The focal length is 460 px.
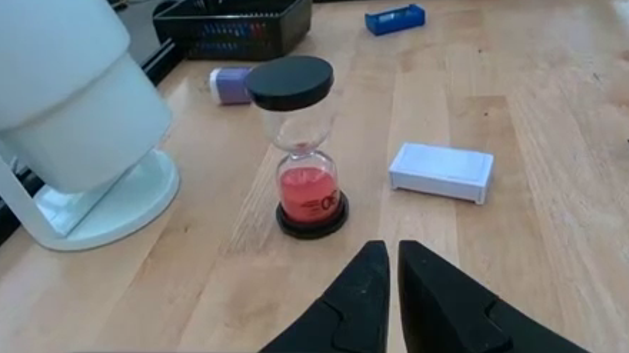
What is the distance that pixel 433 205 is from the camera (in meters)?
0.285

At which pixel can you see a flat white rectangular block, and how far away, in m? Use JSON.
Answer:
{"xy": [441, 170], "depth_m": 0.286}

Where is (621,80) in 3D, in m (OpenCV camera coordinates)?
(0.256, -0.080, 0.367)

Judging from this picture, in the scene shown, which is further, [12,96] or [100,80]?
[100,80]

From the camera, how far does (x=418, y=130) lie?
354 millimetres

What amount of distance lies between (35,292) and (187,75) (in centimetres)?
28.9

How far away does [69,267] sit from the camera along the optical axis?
0.294 m

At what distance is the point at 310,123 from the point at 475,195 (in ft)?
0.364

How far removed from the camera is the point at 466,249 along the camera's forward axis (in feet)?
0.831

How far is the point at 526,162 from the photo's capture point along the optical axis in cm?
30.4

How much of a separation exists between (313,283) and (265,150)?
14.3cm

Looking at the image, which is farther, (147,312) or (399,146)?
(399,146)

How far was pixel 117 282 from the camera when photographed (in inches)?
10.94

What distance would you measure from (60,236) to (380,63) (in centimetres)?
31.4

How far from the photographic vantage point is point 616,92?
355 mm

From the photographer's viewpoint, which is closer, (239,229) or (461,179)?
(461,179)

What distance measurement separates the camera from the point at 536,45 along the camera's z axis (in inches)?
17.38

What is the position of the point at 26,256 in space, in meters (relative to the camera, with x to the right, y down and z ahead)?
(-0.185, 0.052, 0.309)
